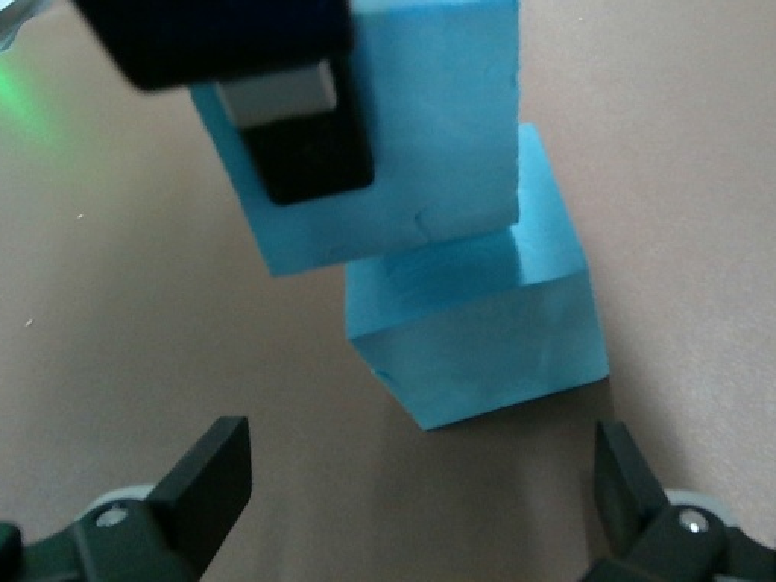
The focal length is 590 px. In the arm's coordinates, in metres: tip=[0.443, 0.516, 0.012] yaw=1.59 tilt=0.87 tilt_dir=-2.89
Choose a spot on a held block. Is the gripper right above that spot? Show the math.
Held block: at (418, 66)
Going straight down, the gripper lands at: (428, 433)
Gap right in the image ≈ 0.030 m
Gap up in the image ≈ 0.023 m
Image right, in the arm's axes = (cos(yaw), sin(yaw)) = (cos(1.59), sin(1.59)) = (-0.019, 1.000)
Image up, in the arm's axes = (-sin(yaw), cos(yaw)) = (-1.000, -0.019)
Move = gap right × image right + gap up × image up = 0.030 × (-0.019, 1.000) + 0.023 × (-1.000, -0.019) = (-0.024, 0.030) m
Target = tip + move = (0.443, 0.516) + (-0.024, 0.030) = (0.419, 0.546) m
Length of the move = √((-0.024)² + 0.030²) = 0.038 m
Lined up (within 0.02 m)? 0.038 ≥ 0.02, so no
